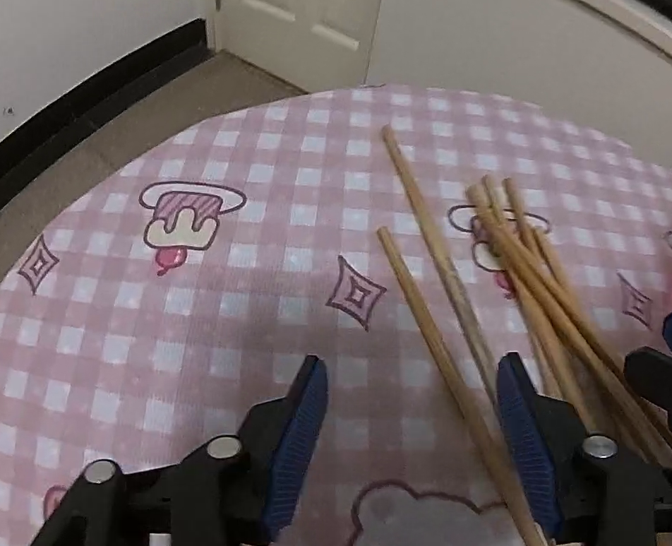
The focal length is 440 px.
Query: How far is it from the point at <595, 284> over to the tablecloth at <128, 328>, in mm?
Result: 217
Query: what is distance of the tablecloth at <128, 328> to the camera
Report lengths in mm.
Result: 165
Query: The point at <291, 139> is how far from the camera, in mm?
Result: 227
Query: What's the distance from my viewpoint to the point at <595, 284>, in mm?
Result: 189
